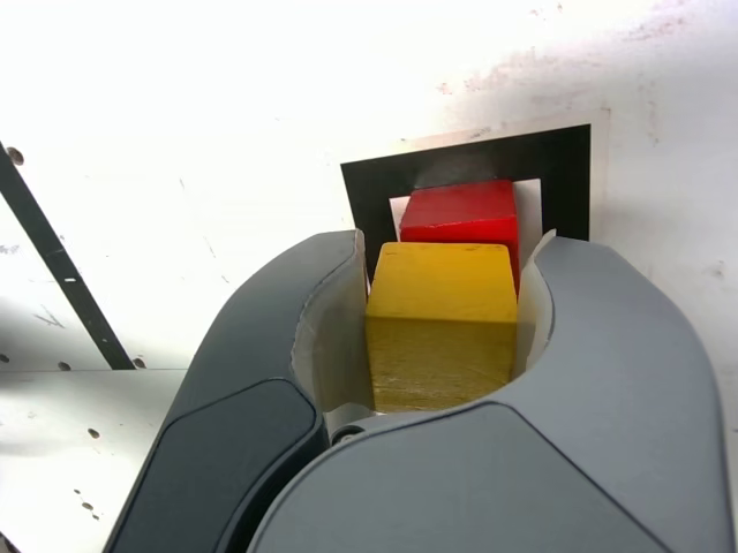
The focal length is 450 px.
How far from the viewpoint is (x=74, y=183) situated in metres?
0.226

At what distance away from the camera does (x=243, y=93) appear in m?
0.184

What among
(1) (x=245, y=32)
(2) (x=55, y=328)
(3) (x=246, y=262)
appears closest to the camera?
(1) (x=245, y=32)

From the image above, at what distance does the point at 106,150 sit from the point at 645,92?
0.227 m

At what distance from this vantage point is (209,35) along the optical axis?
175 millimetres

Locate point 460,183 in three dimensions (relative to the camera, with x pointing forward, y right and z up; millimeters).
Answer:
(184, 39, 38)

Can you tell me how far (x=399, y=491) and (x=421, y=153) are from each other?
14.9 cm

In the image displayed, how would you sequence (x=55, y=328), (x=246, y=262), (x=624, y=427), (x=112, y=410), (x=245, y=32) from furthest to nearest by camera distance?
(x=112, y=410) > (x=55, y=328) > (x=246, y=262) > (x=245, y=32) > (x=624, y=427)

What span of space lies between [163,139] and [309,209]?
0.241ft

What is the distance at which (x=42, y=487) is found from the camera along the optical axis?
40.2 cm

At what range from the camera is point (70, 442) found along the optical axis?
1.159 feet

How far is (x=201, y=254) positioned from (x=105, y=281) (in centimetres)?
7.1

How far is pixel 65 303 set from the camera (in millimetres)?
272

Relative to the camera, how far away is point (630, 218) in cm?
17.6

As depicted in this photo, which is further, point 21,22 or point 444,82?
point 21,22

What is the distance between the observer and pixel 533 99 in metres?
0.163

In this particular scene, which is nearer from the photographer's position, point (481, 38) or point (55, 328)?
point (481, 38)

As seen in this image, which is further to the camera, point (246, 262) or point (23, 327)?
point (23, 327)

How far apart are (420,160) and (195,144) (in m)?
0.101

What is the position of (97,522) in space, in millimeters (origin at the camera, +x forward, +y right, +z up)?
(413, -248, -228)

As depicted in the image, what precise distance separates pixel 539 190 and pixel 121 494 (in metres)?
0.405

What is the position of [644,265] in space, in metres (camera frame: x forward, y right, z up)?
(0.184, 0.115, 0.005)

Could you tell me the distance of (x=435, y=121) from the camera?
0.174 metres
